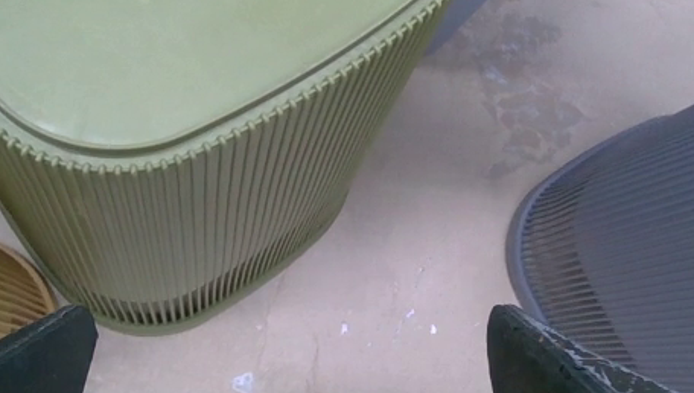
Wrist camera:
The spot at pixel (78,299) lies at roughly forty-three centimetres from the camera.
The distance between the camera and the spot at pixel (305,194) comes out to thirty-four centimetres.
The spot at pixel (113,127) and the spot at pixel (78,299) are twenty-seven centimetres apart.
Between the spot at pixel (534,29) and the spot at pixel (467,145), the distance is fourteen centimetres.
